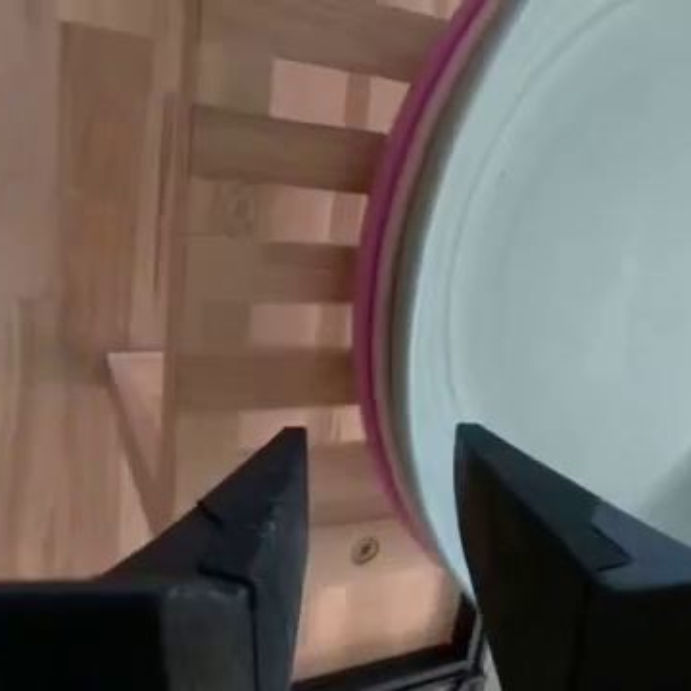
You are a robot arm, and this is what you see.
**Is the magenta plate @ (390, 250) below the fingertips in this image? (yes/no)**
No.

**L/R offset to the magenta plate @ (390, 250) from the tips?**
Right: 0.2 cm.

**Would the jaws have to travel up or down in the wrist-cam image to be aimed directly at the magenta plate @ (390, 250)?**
Up.

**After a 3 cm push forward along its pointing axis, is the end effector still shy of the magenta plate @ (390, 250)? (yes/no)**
No.

